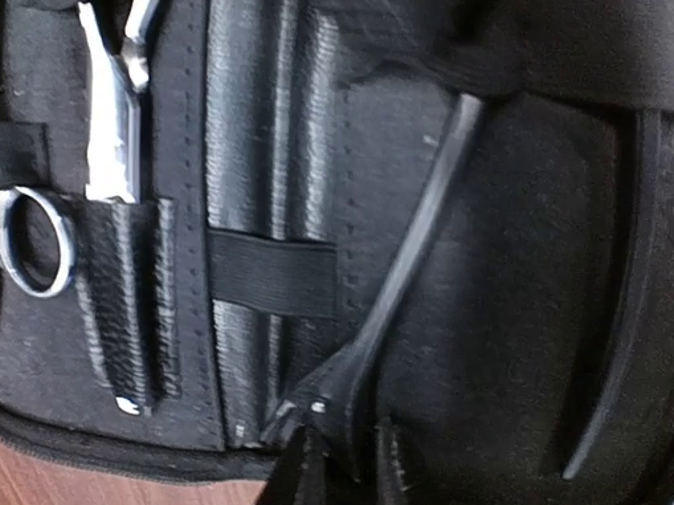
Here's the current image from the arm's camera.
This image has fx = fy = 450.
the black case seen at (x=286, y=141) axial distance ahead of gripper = 0.027m
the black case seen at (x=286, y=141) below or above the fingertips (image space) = above
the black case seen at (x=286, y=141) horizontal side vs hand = left
